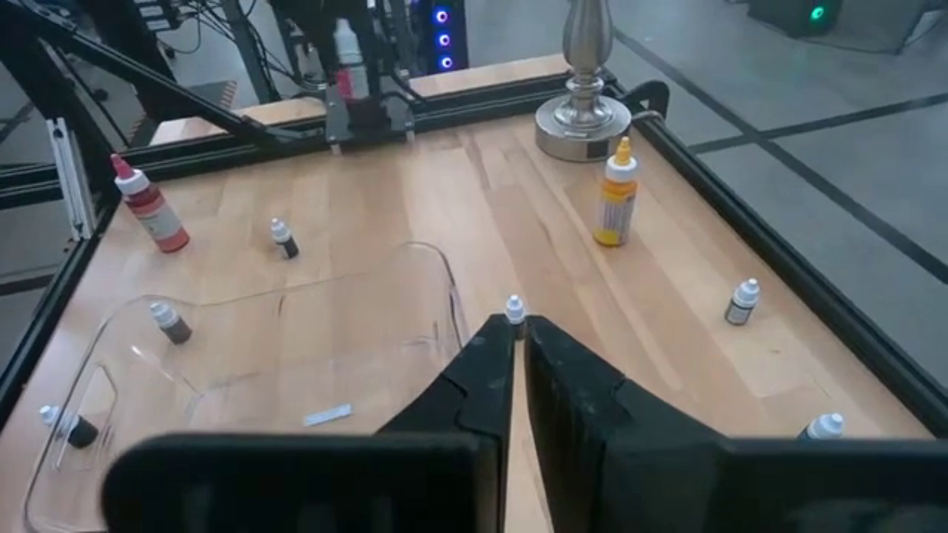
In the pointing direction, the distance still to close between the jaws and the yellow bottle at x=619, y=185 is 35.5cm.
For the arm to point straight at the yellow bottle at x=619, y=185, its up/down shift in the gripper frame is 3.2cm down.
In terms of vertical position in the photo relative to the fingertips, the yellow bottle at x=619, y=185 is further up.
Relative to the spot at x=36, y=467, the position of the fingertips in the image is higher.
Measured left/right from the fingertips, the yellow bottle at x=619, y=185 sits 12.6cm to the right.
